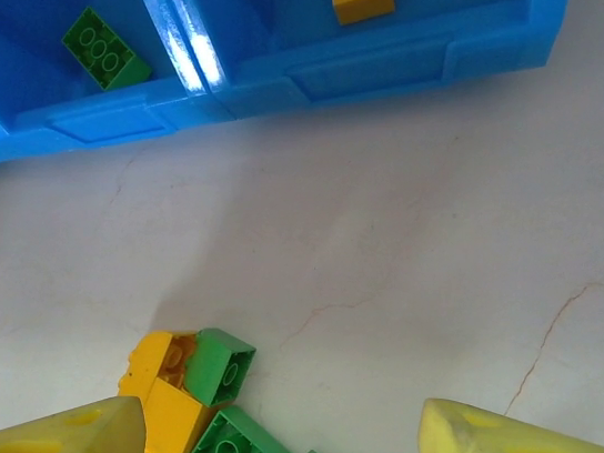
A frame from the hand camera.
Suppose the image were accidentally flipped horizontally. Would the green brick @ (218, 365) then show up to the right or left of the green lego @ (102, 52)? left
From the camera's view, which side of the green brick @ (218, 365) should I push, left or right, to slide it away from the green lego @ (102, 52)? left
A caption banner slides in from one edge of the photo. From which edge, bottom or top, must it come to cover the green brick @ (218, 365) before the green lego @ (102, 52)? bottom
